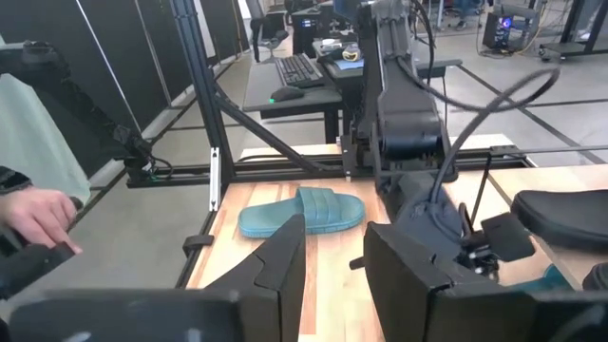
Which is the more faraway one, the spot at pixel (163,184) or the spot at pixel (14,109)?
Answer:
the spot at pixel (14,109)
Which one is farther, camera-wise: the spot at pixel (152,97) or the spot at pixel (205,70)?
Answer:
the spot at pixel (152,97)
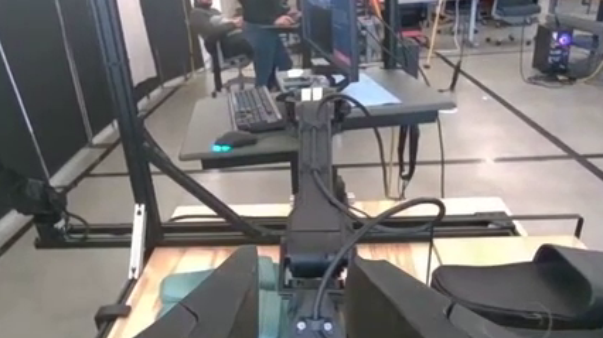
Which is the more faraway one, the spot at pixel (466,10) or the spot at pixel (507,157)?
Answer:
the spot at pixel (466,10)
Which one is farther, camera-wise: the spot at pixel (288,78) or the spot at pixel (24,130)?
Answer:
the spot at pixel (24,130)
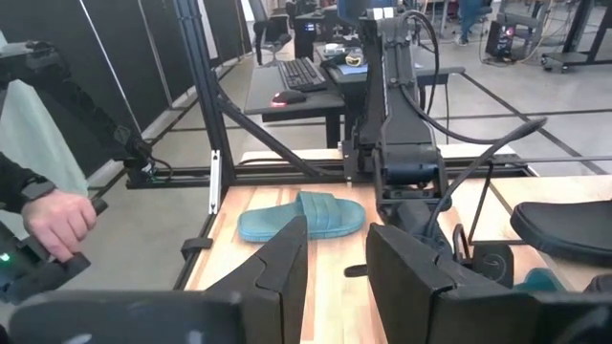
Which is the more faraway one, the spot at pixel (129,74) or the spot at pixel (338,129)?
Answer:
the spot at pixel (129,74)
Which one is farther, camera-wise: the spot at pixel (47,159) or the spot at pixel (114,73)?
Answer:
the spot at pixel (114,73)
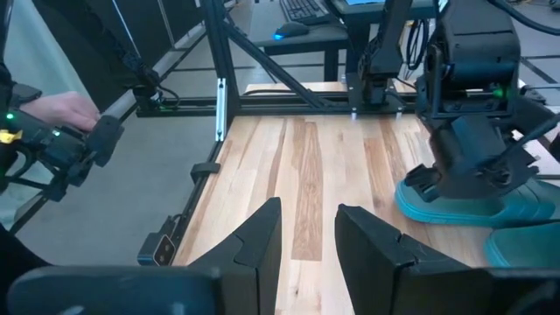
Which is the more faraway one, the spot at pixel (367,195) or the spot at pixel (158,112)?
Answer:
the spot at pixel (158,112)
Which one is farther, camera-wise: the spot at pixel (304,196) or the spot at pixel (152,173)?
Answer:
the spot at pixel (152,173)
